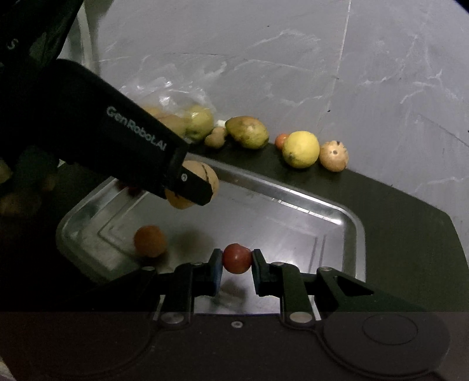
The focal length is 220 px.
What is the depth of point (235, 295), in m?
0.17
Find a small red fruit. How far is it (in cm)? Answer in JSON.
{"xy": [237, 258], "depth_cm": 13.0}
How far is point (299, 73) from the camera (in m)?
0.28
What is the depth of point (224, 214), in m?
0.24
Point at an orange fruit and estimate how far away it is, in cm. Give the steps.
Location: (149, 240)
Edge pixels: (144, 225), (155, 257)
Apparent span = √((155 - 144)² + (257 - 225)²) = 34 px
Real span ≈ 3.0 cm
Depth = focal length · real span / apparent span = 220 · 3.0 / 34 = 19.4 cm
